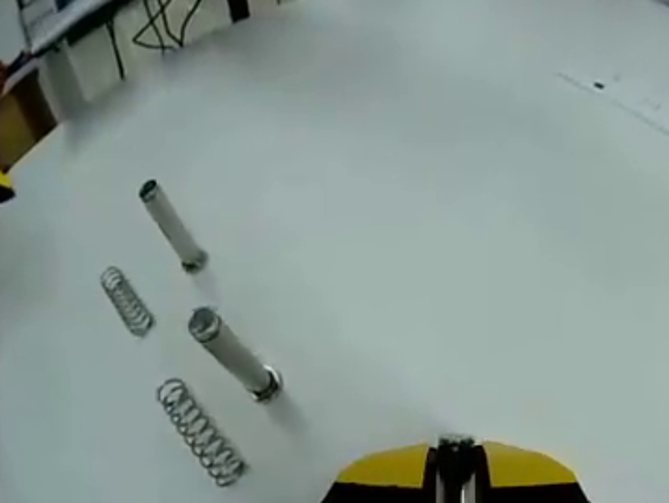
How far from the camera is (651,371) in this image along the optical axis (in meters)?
0.128

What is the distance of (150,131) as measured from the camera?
0.346 m

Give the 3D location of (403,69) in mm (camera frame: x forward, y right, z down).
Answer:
(329, 54, -164)

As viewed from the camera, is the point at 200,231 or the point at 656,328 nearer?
the point at 656,328

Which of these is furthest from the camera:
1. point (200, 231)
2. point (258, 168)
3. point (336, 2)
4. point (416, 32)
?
point (336, 2)

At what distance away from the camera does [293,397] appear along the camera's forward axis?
16.1 cm

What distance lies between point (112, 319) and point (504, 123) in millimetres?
289

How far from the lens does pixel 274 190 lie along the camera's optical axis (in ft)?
0.810

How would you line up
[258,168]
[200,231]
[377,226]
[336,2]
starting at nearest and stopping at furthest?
[377,226]
[200,231]
[258,168]
[336,2]

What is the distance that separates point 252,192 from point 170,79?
0.294m

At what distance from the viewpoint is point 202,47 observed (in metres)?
0.486

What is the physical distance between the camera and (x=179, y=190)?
0.270m

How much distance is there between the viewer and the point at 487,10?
43.2 cm

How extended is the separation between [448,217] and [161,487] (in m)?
0.200

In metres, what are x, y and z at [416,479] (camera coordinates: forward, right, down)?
(0.081, 0.017, 0.054)

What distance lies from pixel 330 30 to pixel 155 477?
46.1 cm

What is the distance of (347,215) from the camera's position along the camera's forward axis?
0.221 m

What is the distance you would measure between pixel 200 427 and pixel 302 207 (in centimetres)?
13.2

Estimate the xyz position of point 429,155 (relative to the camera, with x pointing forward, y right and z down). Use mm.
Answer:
(243, 58, -62)

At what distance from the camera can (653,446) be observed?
4.27 inches

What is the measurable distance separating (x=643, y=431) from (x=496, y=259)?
0.109 m

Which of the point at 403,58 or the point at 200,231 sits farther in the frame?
the point at 403,58

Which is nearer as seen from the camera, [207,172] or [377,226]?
[377,226]
